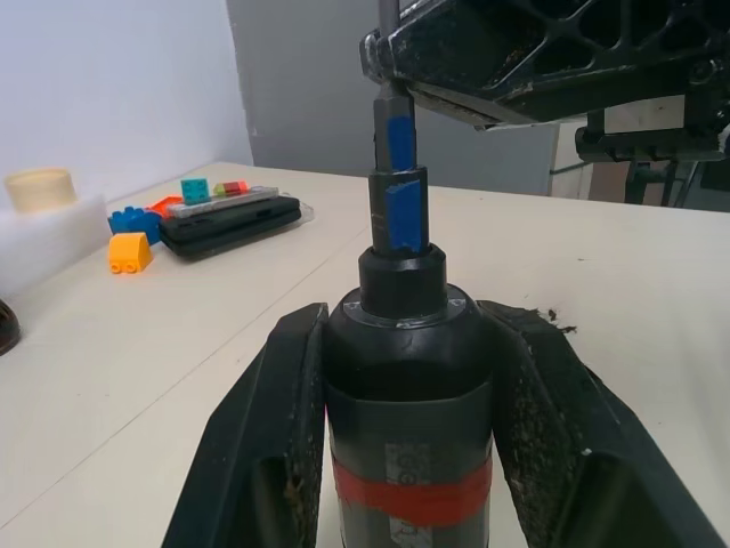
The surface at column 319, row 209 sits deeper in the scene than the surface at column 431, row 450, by 51.3 cm.
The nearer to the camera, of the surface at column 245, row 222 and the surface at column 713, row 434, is the surface at column 713, row 434.
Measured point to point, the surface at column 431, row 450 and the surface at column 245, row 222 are 46.4 cm apart.
